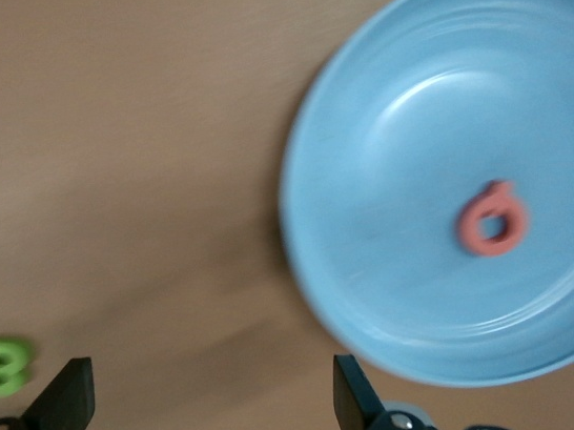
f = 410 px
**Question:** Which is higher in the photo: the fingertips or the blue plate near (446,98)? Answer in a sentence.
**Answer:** The blue plate near (446,98) is higher in the photo.

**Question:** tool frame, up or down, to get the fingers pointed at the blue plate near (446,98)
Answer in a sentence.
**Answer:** To aim directly at the blue plate near (446,98), the end effector must shift, in its own frame, up.

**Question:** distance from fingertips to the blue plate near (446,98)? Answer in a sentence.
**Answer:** The blue plate sits 0.166 metres from the gripper's fingertips.

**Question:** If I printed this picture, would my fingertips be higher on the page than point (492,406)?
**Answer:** Yes.

